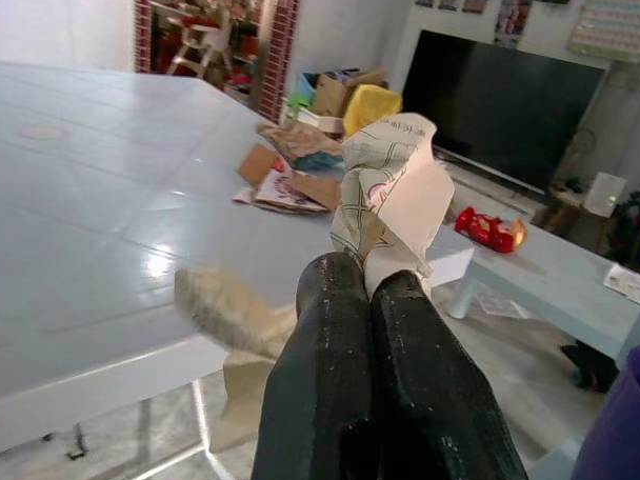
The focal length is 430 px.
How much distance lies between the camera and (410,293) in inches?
3.07

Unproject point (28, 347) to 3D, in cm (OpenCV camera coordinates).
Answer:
(-17.2, 6.4, 25.6)

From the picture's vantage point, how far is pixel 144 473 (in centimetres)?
86.6

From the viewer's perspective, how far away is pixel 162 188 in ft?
1.57

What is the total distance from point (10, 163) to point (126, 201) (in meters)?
0.14

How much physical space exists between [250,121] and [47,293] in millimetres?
591

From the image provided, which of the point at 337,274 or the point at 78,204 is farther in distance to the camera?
the point at 78,204

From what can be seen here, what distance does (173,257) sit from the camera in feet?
1.20

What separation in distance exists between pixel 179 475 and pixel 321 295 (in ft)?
3.44

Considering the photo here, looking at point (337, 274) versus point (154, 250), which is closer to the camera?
point (337, 274)

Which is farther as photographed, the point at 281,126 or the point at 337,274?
the point at 281,126

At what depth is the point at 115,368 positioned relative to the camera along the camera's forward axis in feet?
0.84

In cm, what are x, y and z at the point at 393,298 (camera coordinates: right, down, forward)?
(1.3, 1.0, 7.6)

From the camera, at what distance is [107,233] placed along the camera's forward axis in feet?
1.25

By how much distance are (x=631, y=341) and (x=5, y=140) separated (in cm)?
104.7

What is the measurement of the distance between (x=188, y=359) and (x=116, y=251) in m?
0.13

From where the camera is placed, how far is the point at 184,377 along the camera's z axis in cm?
28.9

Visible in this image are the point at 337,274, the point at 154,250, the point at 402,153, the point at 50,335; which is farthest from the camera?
the point at 154,250

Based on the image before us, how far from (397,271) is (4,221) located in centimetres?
39.3

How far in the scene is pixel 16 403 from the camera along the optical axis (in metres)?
0.23

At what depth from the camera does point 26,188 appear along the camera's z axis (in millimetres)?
421

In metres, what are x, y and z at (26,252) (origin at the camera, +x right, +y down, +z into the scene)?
(-0.226, 0.009, 0.335)

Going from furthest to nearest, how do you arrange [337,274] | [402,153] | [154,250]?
[154,250] → [402,153] → [337,274]
